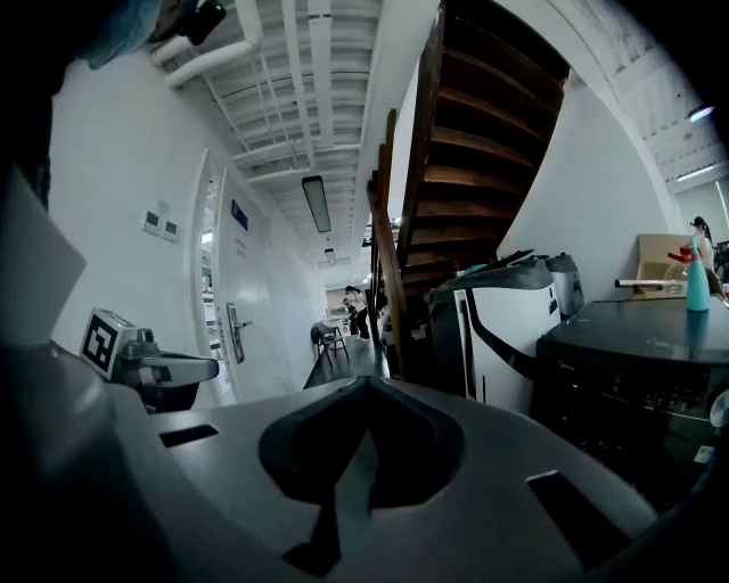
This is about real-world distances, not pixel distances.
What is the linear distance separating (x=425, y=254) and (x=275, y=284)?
1.663 m

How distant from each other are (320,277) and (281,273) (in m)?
2.340

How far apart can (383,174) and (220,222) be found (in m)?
1.328

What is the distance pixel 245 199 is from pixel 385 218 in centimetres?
133.6

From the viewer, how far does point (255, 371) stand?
3.426ft

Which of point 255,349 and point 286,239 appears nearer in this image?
point 255,349

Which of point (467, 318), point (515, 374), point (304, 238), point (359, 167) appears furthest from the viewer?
point (304, 238)

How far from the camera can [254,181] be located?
135.6 centimetres

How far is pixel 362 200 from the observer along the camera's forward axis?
7.303ft

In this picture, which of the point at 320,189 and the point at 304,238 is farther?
the point at 304,238

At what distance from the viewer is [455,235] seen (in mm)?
1510

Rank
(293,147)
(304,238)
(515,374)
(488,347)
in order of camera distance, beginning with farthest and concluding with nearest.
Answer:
(304,238) → (293,147) → (488,347) → (515,374)

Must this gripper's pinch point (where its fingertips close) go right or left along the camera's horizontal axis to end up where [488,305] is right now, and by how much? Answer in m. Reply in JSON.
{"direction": "right", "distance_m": 0.533}

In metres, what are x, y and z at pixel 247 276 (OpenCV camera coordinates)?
(-0.931, -0.136, 1.176)

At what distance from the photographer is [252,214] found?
4.342ft

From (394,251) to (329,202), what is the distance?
4.608 ft

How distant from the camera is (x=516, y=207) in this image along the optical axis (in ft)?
4.341

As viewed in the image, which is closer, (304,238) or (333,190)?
(333,190)

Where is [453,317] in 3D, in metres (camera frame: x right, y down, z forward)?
(0.457, 0.125, 0.850)

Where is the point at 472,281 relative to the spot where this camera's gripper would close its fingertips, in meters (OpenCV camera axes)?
(0.504, -0.109, 0.636)

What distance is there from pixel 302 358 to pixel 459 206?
2702 millimetres

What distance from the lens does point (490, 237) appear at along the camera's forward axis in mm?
1564

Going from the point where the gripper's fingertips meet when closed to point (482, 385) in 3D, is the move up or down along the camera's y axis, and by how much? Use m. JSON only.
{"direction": "down", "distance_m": 0.390}

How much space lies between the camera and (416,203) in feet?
3.766

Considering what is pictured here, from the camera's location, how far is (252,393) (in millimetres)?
924

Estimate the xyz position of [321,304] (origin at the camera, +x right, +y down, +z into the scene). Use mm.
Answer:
(-1149, 278, 4225)

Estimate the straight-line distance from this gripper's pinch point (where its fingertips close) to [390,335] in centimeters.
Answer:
201.8
